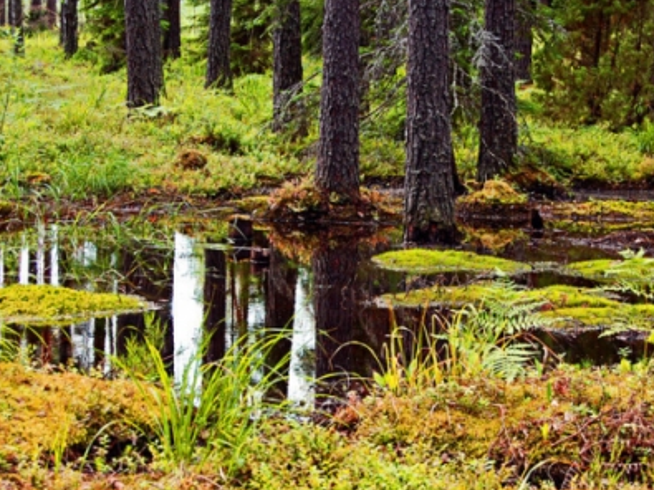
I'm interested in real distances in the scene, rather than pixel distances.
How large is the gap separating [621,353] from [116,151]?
996cm

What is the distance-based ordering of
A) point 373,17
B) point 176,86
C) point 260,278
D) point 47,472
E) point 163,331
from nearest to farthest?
point 47,472 < point 163,331 < point 260,278 < point 373,17 < point 176,86

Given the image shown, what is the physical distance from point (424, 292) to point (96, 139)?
822 centimetres

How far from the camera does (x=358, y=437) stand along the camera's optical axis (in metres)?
4.04

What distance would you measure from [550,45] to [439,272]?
10.2m

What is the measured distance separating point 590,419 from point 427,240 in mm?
6142

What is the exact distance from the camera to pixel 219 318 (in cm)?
662

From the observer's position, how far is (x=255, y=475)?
3469 millimetres

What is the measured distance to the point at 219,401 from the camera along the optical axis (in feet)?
13.1

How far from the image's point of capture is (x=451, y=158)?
1058cm

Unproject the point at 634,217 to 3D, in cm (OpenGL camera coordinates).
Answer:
(439, 39, -1217)

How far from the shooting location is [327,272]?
28.2 feet

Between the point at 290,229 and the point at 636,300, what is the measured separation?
5.04 m

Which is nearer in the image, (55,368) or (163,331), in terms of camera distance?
(55,368)

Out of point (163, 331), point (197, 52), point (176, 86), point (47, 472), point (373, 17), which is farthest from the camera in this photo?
point (197, 52)

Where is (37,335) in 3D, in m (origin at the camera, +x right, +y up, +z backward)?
(-1.77, -0.55, -5.43)

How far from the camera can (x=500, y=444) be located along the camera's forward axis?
3962 millimetres

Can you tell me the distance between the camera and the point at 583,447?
3890mm

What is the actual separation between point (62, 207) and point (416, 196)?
4.61m

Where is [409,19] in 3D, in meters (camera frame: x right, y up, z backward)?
(0.94, 2.57, -9.76)

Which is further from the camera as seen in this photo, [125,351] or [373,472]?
[125,351]

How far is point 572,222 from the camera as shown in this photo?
11842 millimetres

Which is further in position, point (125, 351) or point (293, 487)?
point (125, 351)
